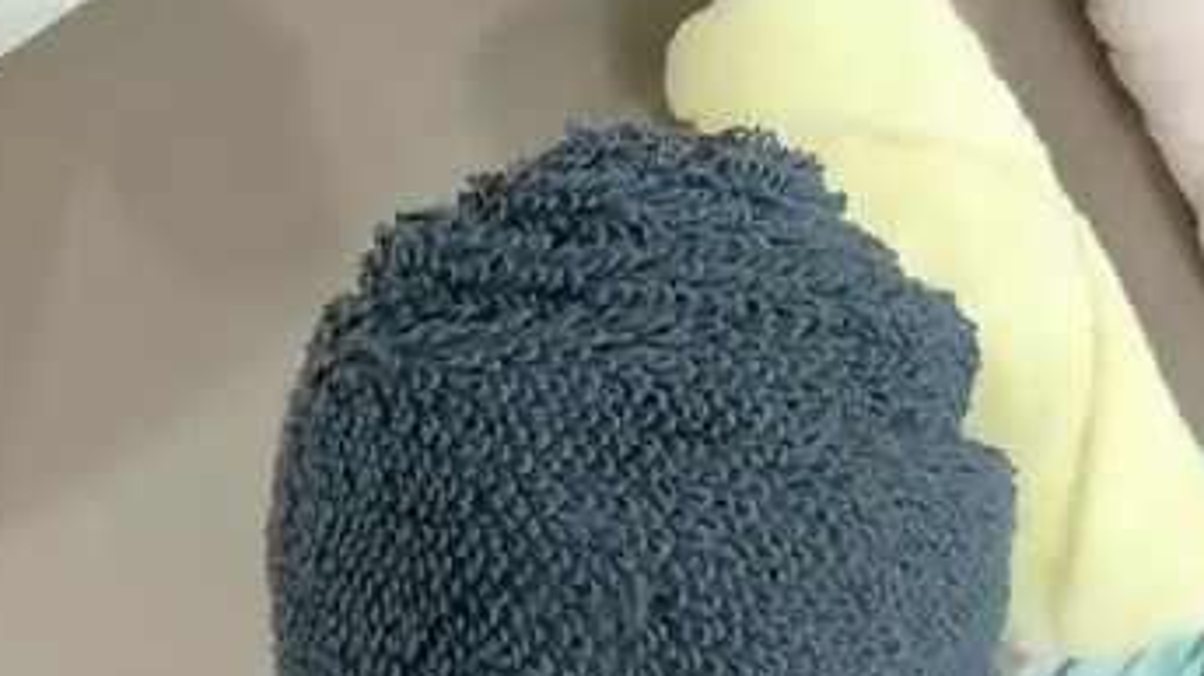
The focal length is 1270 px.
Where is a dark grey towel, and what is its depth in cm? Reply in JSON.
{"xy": [638, 530], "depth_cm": 9.4}
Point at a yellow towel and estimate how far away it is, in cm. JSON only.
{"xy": [834, 43], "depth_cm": 30.9}
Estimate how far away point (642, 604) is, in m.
0.09
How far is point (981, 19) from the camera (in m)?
0.42
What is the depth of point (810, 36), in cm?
31.0
